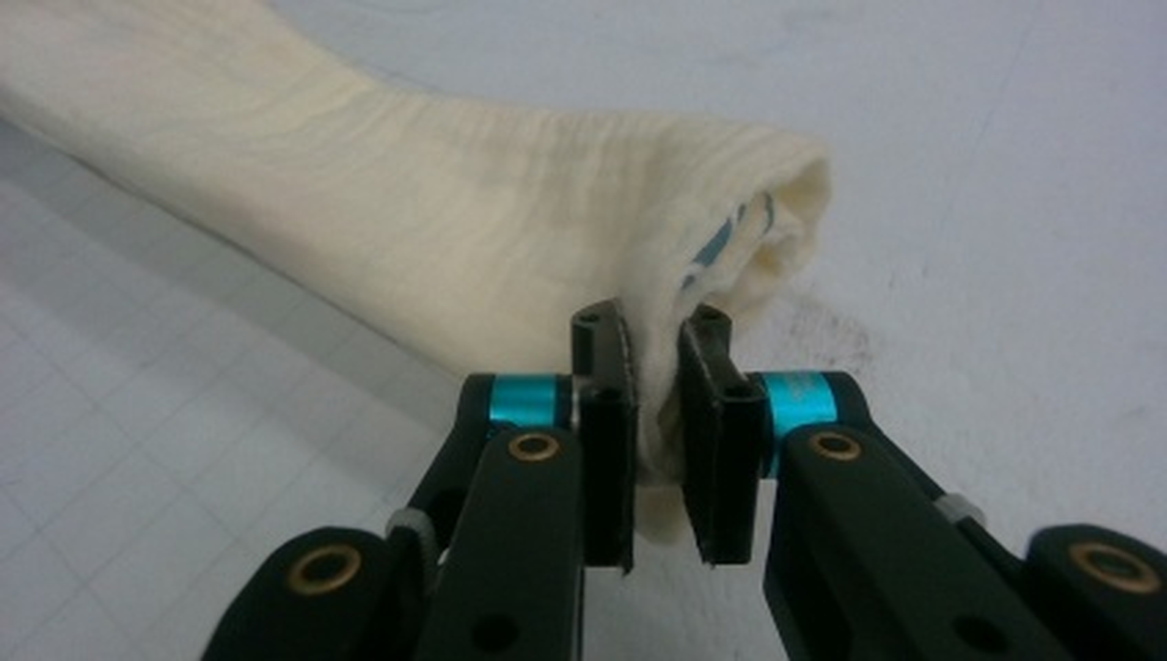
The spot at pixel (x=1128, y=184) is 0.0 cm above the table.
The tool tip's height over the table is 2.7 cm.
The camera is 12.3 cm above the table.
